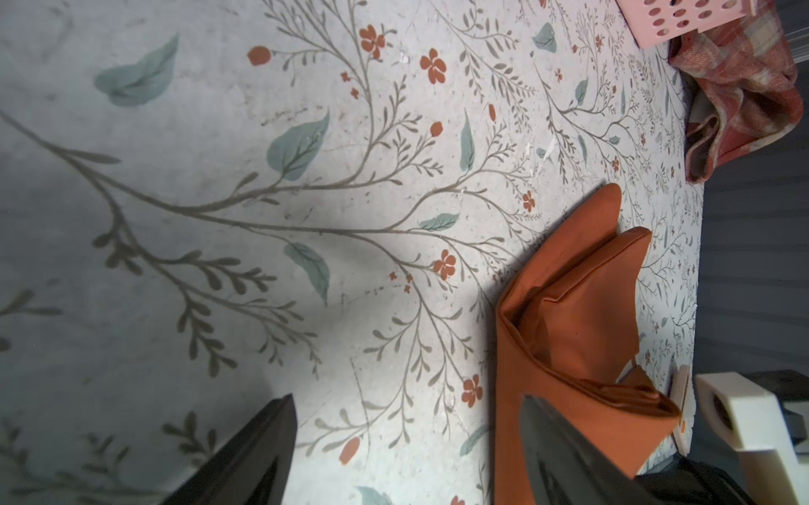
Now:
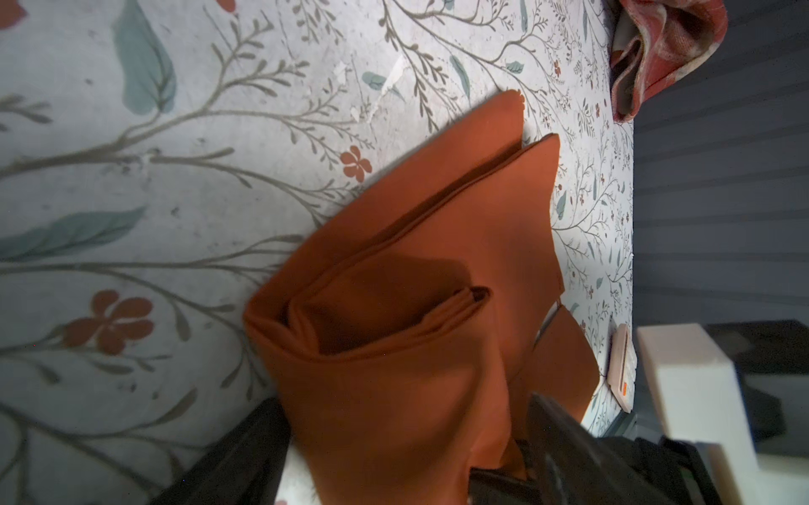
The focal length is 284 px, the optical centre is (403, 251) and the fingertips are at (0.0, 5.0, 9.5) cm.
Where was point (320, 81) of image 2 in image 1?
[519, 153]
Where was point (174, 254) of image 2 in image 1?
[464, 238]
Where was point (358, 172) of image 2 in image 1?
[529, 206]
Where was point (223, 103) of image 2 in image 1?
[486, 166]
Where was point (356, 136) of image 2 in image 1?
[530, 185]
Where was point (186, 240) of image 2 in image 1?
[468, 232]
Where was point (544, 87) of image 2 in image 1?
[632, 154]
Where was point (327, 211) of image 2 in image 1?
[515, 227]
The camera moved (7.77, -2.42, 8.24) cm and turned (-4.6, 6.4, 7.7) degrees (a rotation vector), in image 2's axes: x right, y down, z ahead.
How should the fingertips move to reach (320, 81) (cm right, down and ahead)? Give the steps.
Match in image 1: (519, 153)
Lens distortion: small
With the camera's turn undone = (519, 153) rotated by (4.6, -6.4, -7.7) degrees = (471, 118)
Parallax in x = 471 - 320 = 151 px
Pixels from centre = 471 - 403 = 68 px
Depth = (focal length × move right - pixels from centre × move ahead) / parallax = (284 × 7.77 - 68 × 8.24) / 151 = (2206.68 - 560.32) / 151 = 1646.36 / 151 = 10.9 cm
Right of the camera ≈ -3.2 cm
Down from the camera ≈ -6.2 cm
From the fingertips = (right, down, depth) - fingertips = (-3.2, -6.2, 10.9) - (0.0, 5.0, 9.5) = (-3.2, -11.2, 1.4) cm
Between the fingers? no
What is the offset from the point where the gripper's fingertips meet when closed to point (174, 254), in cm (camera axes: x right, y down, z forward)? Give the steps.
Match in image 1: (464, 238)
Lens distortion: small
With the camera's turn undone = (464, 238) rotated by (4.6, -6.4, -7.7) degrees = (428, 210)
Parallax in x = 428 - 174 = 254 px
Pixels from centre = 428 - 403 = 25 px
Depth = (focal length × move right - pixels from centre × move ahead) / parallax = (284 × 7.77 - 25 × 8.24) / 254 = (2206.68 - 206) / 254 = 2000.68 / 254 = 7.9 cm
Right of the camera = (x - centre x) × depth / focal length = (174 - 403) × 7.9 / 284 = -6.4 cm
Down from the camera = (y - centre y) × depth / focal length = (254 - 251) × 7.9 / 284 = 0.1 cm
From the fingertips = (right, down, depth) - fingertips = (-6.4, 0.1, 7.9) - (0.0, 5.0, 9.5) = (-6.4, -4.9, -1.6) cm
Between the fingers? no
